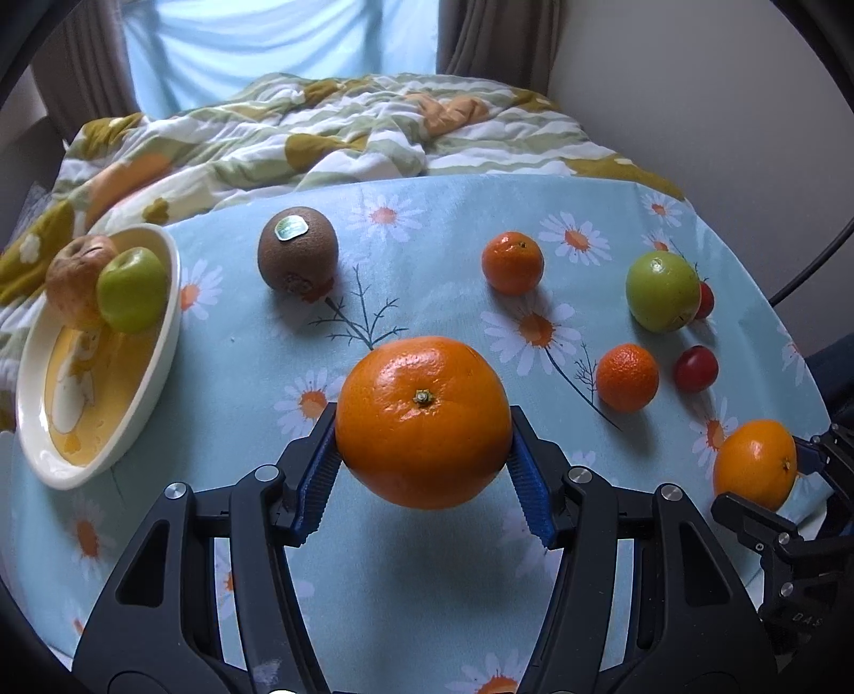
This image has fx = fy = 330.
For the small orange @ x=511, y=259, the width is 35 millimeters.
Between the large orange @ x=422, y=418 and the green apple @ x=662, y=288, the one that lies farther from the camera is the green apple.
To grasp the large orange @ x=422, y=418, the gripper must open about 52 millimeters.
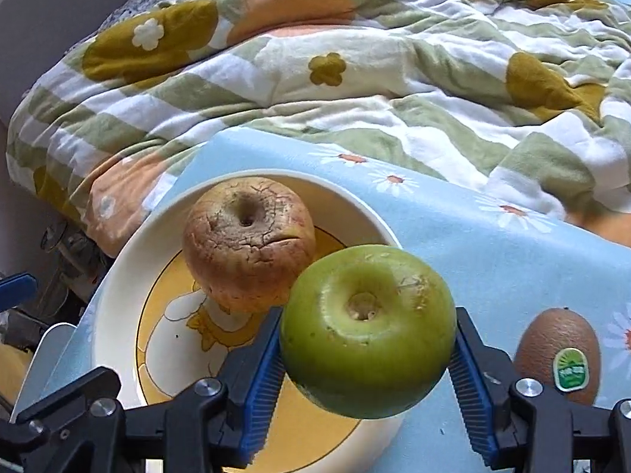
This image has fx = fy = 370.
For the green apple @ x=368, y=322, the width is 45 millimeters.
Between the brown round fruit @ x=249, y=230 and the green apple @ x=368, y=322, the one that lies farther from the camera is the brown round fruit.
